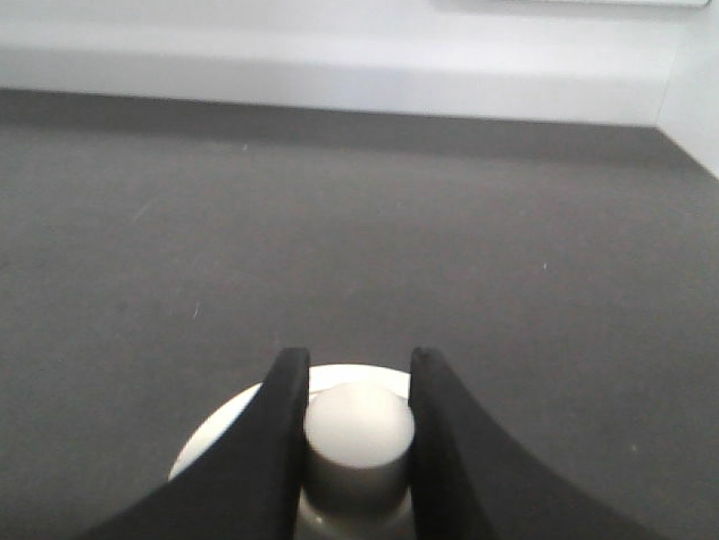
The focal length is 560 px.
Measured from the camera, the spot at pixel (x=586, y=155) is 543 millimeters away.
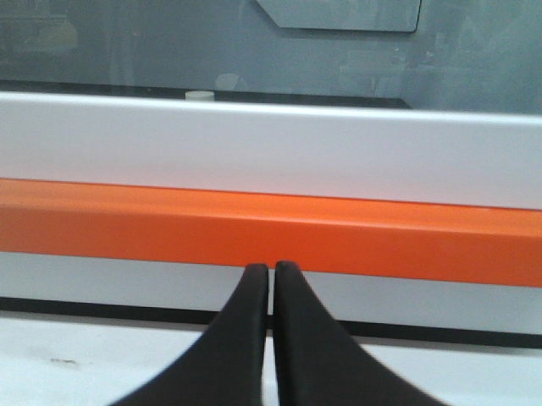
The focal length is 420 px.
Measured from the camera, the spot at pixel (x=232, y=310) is 87 millimeters away.
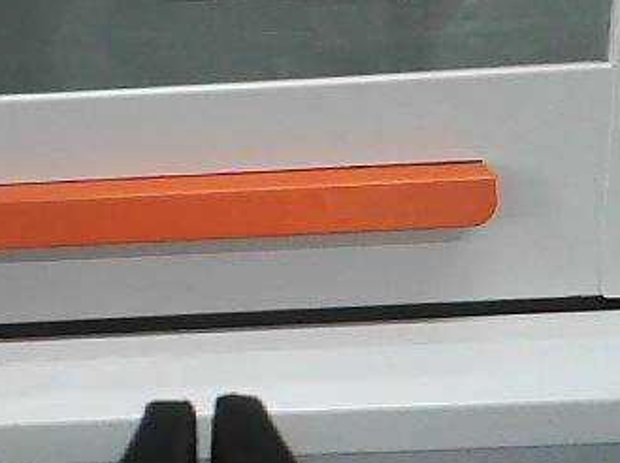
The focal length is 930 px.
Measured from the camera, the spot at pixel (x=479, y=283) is 434 millimeters away.
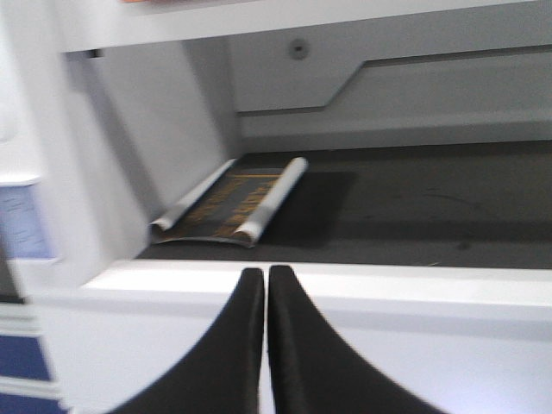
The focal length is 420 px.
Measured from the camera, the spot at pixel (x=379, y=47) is 1063 millimeters away.
